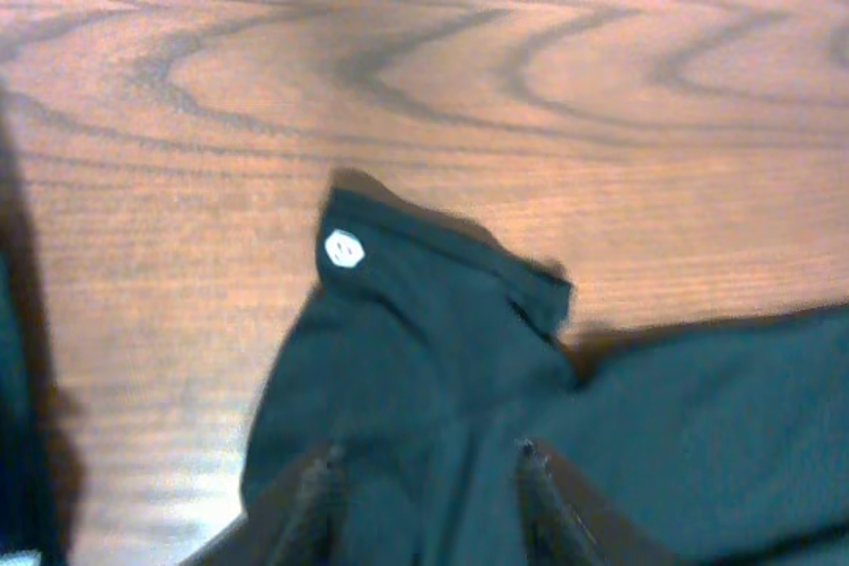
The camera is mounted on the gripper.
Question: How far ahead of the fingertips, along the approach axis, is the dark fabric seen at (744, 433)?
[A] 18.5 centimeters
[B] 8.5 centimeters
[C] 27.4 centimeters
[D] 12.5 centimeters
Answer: A

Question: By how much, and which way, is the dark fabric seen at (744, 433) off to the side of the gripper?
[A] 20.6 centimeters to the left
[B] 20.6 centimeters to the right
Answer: B

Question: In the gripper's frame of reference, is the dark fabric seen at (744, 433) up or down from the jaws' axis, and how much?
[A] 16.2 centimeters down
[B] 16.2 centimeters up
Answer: A

